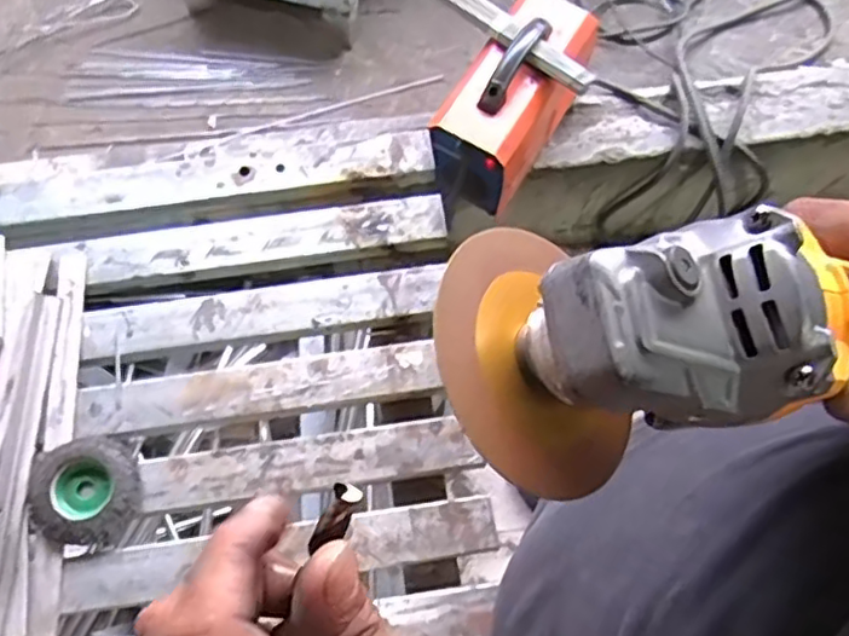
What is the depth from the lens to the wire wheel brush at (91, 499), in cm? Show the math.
Opposite edges: (27, 493), (143, 493)
True span across the view ≈ 10.4 cm
Apparent span = 143 - 27 = 116 px
Focal length ≈ 730 px
Distance = focal length · true span / apparent span = 730 · 10.4 / 116 = 65.4 cm
